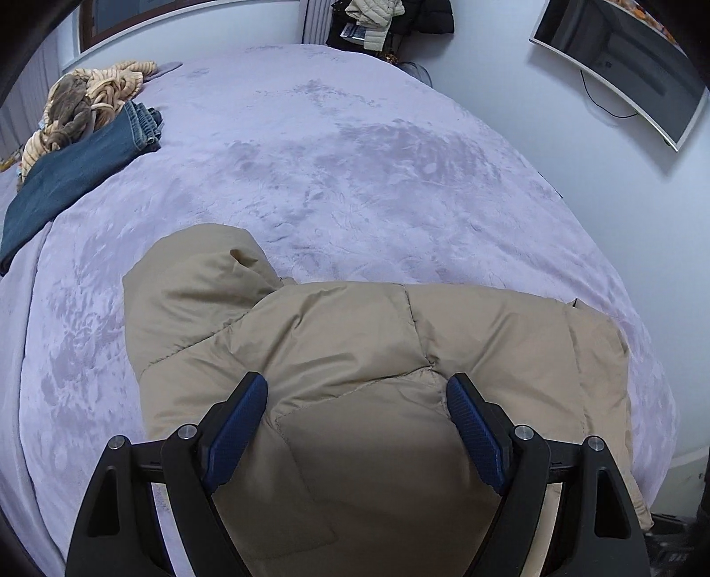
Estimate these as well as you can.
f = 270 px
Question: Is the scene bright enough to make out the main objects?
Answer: Yes, the room is evenly lit and the main objects are clear.

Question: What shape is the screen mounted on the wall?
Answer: Flat and rectangular

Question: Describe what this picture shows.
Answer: A gripper with two black fingers and blue pads is positioned over a beige padded garment on a bed with a pale purple cover, with other clothes, a window and a wall-mounted screen in the background.

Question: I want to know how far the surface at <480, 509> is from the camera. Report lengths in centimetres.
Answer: Approx. 9.6 centimeters

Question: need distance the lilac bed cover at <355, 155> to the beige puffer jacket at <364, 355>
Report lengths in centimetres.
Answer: Approx. 30.3 centimeters

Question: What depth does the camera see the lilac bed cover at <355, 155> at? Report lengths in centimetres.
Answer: Approx. 33.3 centimeters

